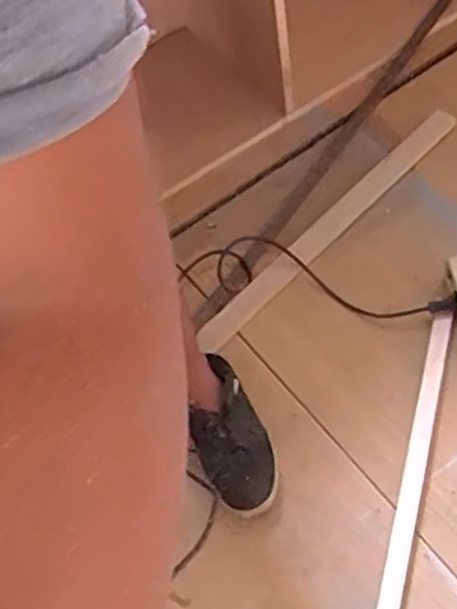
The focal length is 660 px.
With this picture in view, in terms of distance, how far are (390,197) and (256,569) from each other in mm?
708

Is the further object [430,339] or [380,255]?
[380,255]

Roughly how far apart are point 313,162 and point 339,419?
55.9 centimetres

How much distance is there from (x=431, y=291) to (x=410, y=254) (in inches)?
3.69

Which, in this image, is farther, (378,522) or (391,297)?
(391,297)

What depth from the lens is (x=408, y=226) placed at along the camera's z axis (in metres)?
1.174

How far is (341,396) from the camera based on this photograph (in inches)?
39.55

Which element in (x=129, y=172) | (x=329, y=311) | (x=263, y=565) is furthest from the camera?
(x=329, y=311)

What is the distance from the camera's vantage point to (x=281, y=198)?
1348mm

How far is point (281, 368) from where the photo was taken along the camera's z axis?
1046mm

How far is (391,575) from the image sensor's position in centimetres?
85.1

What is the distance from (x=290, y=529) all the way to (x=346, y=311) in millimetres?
373

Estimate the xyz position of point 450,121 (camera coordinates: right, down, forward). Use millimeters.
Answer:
(424, -348, 1262)

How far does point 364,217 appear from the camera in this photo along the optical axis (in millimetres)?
1227

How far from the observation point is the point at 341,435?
97.5 centimetres

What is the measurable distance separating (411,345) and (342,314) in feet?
0.407

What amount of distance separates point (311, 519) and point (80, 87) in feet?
2.758

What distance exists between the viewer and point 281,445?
0.981m

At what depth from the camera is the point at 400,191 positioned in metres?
1.215

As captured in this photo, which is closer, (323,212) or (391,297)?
(391,297)

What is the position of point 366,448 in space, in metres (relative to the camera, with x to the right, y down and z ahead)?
(0.205, 0.213, 0.954)

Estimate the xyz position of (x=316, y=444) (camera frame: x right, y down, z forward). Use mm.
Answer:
(133, 211, 975)

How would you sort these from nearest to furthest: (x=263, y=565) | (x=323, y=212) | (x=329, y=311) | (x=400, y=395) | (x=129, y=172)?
1. (x=129, y=172)
2. (x=263, y=565)
3. (x=400, y=395)
4. (x=329, y=311)
5. (x=323, y=212)
